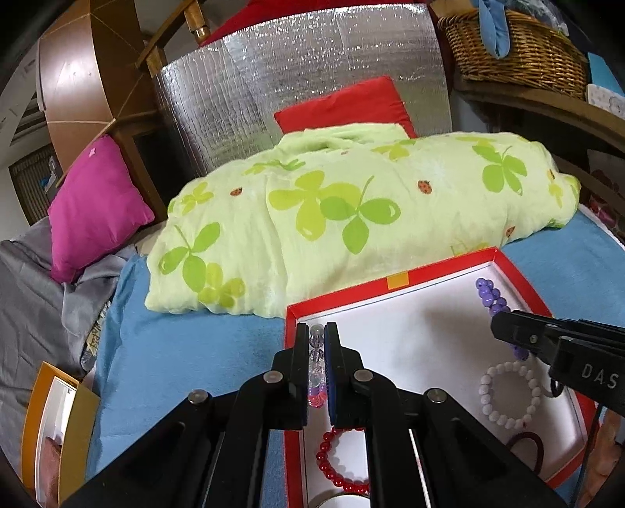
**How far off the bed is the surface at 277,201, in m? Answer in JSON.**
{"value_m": 0.116}

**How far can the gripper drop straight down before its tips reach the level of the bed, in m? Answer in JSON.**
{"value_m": 0.112}

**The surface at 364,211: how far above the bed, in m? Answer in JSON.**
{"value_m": 0.089}

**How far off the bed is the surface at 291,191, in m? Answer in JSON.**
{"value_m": 0.120}

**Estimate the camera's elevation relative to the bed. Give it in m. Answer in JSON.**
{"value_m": 0.217}

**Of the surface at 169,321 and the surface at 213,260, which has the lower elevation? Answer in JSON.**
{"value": "surface at 169,321"}

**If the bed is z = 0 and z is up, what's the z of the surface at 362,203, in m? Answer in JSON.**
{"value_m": 0.096}

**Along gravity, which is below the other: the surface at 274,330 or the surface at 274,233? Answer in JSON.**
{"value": "surface at 274,330"}

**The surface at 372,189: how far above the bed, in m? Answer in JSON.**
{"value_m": 0.106}

